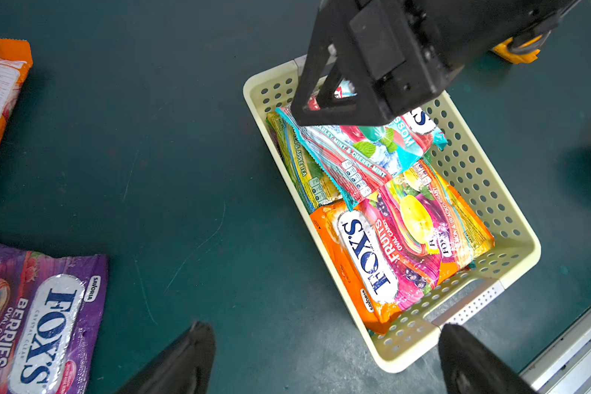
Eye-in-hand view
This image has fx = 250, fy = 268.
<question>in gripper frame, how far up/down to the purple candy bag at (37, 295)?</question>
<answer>Shift 0.093 meters down.</answer>
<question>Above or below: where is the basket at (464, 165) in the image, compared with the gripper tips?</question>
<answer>In the image, the basket at (464, 165) is above the gripper tips.</answer>
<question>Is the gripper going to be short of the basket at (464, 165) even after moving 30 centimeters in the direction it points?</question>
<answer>No.</answer>
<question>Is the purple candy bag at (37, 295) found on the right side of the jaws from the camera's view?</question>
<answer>No.</answer>
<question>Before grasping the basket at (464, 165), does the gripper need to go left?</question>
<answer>No.</answer>
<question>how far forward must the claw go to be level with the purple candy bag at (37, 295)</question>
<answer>0.105 meters along the approach axis.</answer>
